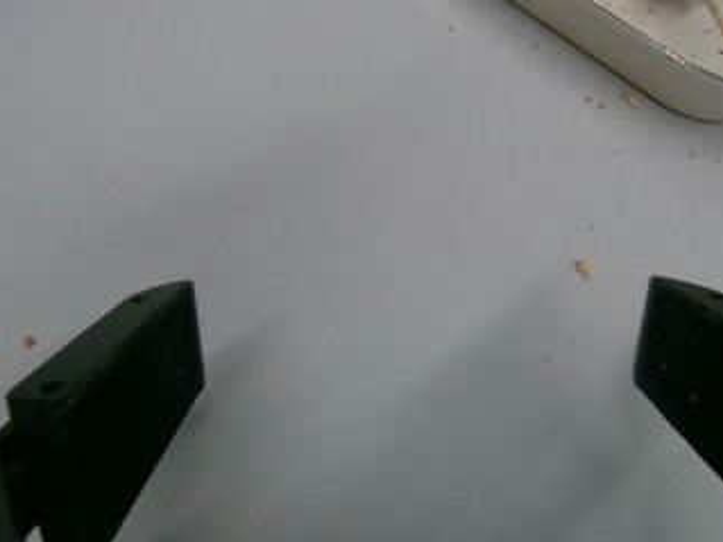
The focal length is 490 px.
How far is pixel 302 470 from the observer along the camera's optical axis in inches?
3.92

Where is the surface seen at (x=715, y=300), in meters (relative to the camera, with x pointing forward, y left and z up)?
(0.077, -0.057, -0.005)

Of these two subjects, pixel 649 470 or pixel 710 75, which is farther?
pixel 710 75

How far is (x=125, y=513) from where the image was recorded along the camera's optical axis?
0.068 metres

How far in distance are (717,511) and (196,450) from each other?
108 millimetres

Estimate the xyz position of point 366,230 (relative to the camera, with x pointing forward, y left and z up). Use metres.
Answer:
(0.129, -0.001, 0.011)

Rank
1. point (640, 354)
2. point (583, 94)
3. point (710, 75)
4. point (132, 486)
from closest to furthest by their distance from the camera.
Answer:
point (132, 486), point (640, 354), point (710, 75), point (583, 94)

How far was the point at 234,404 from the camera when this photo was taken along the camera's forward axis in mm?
106

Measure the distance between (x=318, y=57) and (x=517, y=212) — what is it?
0.273 ft

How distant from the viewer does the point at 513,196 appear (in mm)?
137

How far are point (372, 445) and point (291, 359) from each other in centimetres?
2.6

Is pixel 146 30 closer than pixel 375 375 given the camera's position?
No

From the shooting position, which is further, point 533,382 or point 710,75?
point 710,75

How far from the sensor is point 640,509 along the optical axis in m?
0.098

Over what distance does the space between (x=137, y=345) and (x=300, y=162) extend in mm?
82

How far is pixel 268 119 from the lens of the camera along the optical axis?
0.148 metres

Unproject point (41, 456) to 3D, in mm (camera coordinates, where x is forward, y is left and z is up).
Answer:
(57, 37, -21)

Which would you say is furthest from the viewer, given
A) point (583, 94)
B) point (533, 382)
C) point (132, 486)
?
point (583, 94)

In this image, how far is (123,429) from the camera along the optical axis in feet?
0.218

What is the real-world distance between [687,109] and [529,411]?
0.113 metres

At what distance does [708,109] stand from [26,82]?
0.209 m

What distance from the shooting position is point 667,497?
0.100 meters

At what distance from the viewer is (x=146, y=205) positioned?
0.427 ft
